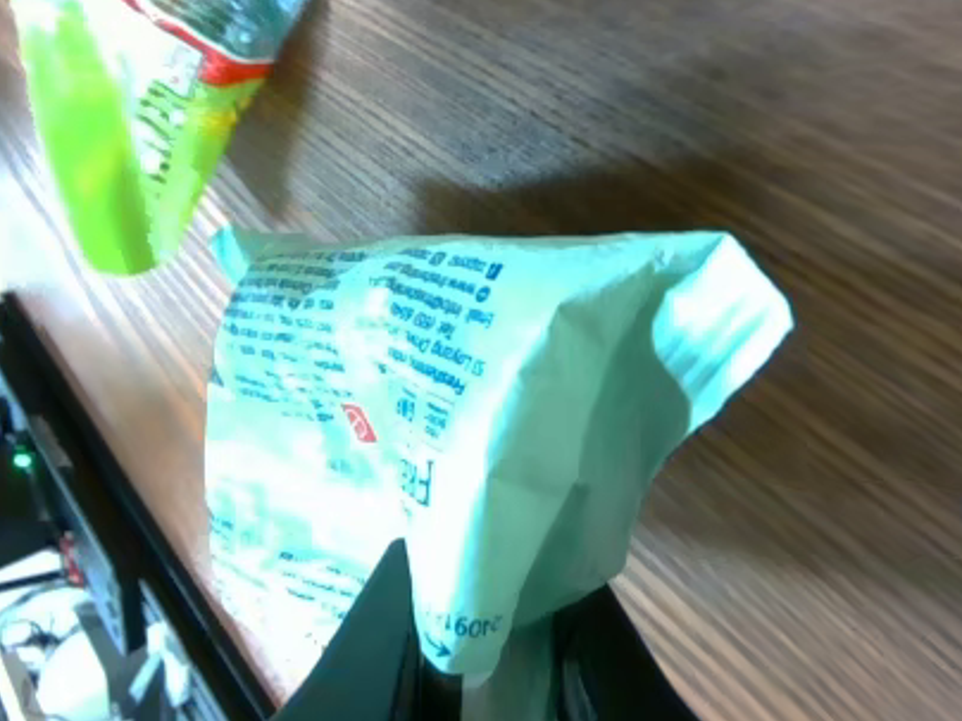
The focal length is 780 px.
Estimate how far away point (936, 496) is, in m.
0.095
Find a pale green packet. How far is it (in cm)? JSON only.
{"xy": [467, 381], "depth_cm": 7.3}
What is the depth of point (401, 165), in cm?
15.6
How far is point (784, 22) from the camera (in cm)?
9.4
